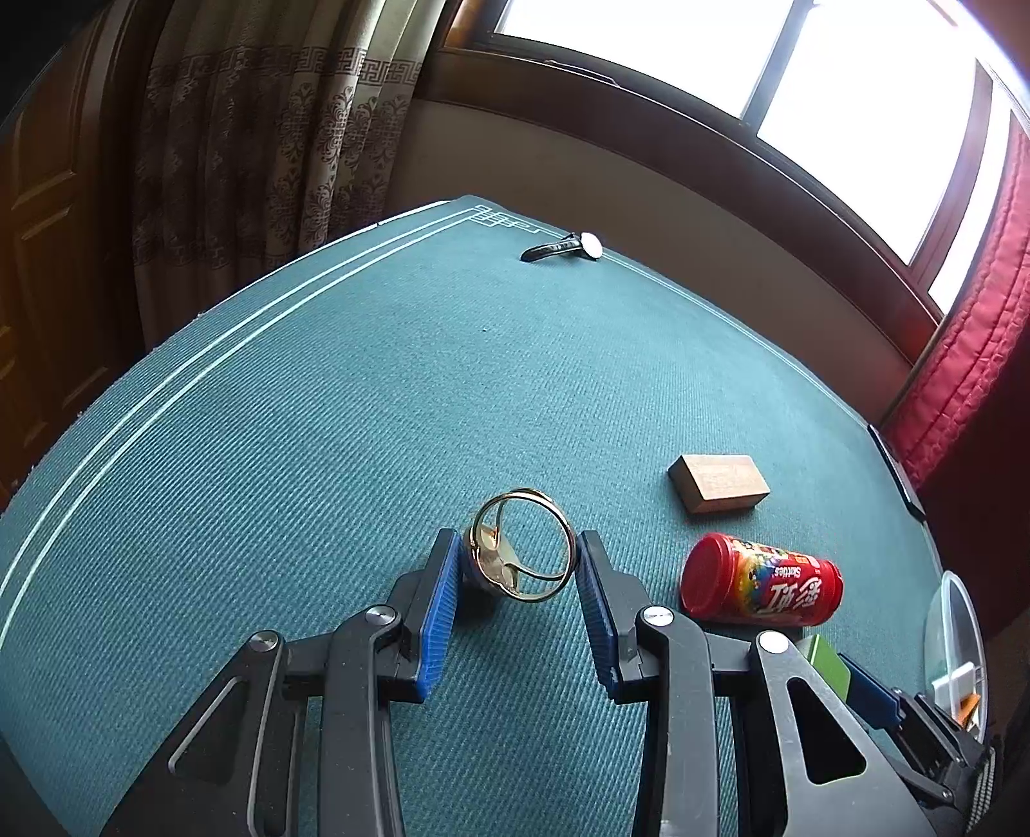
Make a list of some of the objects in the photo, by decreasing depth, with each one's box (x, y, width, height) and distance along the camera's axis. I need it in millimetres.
- wooden block: [668, 455, 102, 59], 172 mm
- red candy bottle: [680, 533, 163, 93], 123 mm

